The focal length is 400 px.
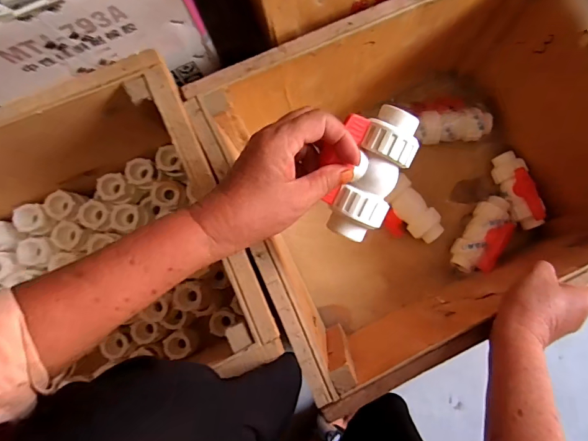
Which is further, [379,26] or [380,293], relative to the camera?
[380,293]

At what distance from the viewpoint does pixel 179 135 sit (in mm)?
389

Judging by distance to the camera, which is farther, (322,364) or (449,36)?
(449,36)

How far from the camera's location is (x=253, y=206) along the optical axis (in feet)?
0.869

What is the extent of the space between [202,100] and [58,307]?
0.761 ft

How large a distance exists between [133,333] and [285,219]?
1.318ft

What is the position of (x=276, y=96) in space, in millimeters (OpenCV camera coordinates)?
(-17, -141, 458)

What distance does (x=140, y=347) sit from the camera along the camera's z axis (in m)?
0.589

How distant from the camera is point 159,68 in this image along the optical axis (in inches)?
15.70

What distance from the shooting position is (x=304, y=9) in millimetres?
393

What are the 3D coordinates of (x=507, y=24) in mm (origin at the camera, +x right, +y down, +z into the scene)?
(279, -256, 482)

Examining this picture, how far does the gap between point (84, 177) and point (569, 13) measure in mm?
625

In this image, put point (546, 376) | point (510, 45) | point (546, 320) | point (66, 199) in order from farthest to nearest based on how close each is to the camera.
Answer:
point (66, 199)
point (510, 45)
point (546, 320)
point (546, 376)

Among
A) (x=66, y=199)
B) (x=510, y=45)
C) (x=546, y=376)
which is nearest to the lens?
(x=546, y=376)

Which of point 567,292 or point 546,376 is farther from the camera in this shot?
point 567,292

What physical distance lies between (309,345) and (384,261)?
0.286 m

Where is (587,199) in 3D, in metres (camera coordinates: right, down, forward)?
(0.413, -0.029, 0.507)

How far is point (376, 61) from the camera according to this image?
479mm

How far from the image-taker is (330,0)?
0.393m

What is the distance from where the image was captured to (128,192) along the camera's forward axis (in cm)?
56.9

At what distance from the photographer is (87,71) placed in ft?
1.310

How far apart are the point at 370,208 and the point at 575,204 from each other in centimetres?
41.0

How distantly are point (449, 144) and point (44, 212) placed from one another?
59.3cm
